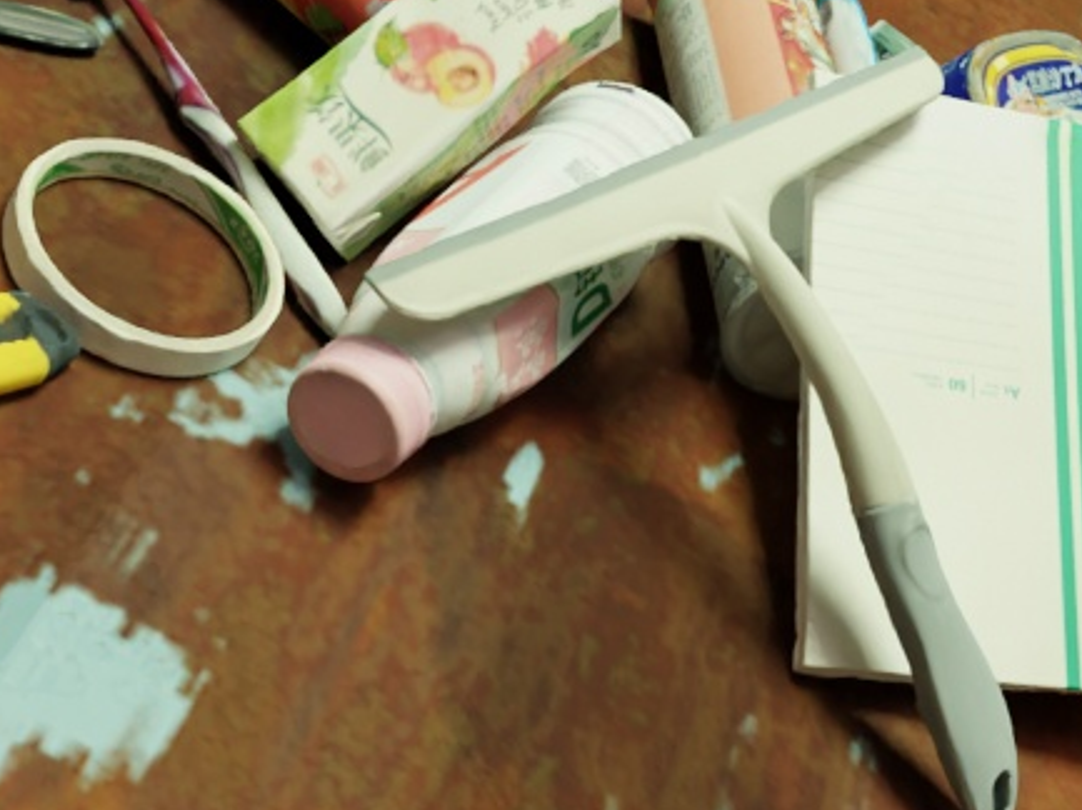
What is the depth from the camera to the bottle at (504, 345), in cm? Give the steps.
Edges: (307, 458), (681, 117)
Physical size across the view ~ 16.4 cm
Size in pixels = sqrt((681 - 307)**2 + (458 - 117)**2) = 506 px
Focal length ~ 2290 px
Distance from the camera = focal length * physical size / size in pixels = 2290 * 16.4 / 506 = 74.2 cm
